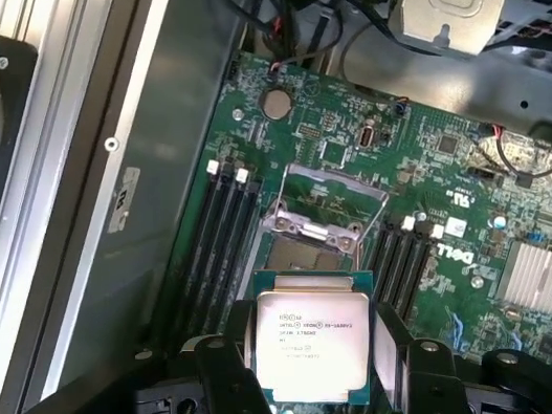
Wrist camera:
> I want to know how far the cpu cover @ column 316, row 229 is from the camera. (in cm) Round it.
28 cm
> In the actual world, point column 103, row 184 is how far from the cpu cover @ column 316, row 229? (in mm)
164 mm
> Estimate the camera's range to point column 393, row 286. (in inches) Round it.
11 in
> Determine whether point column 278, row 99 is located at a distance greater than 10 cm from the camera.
yep
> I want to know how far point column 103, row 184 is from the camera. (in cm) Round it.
14 cm
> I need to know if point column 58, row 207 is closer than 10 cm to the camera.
nope
